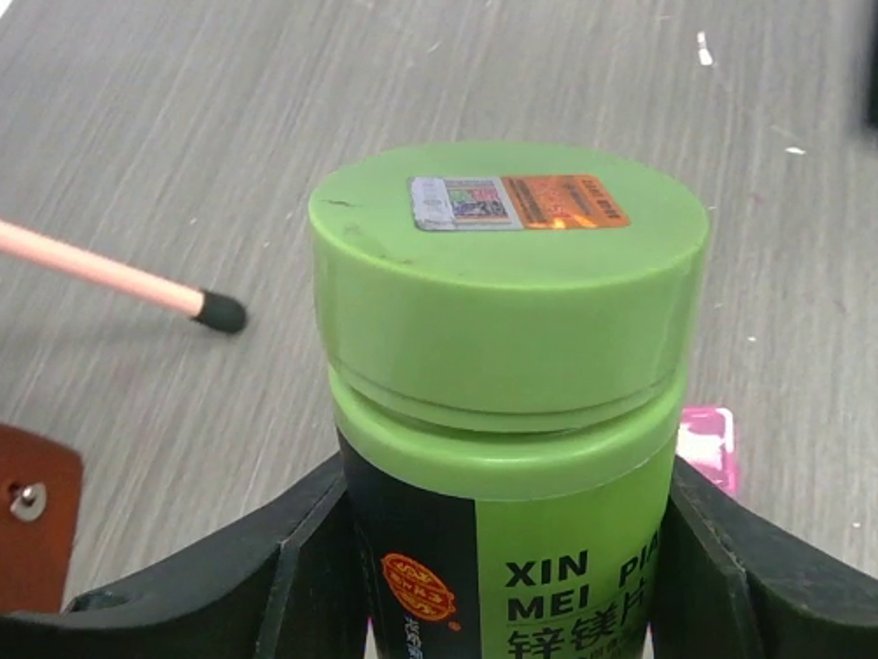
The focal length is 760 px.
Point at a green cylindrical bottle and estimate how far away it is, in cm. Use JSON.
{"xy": [507, 253], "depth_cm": 8.1}
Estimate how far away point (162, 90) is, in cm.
51.7
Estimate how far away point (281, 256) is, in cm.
42.9
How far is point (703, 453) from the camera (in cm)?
30.5
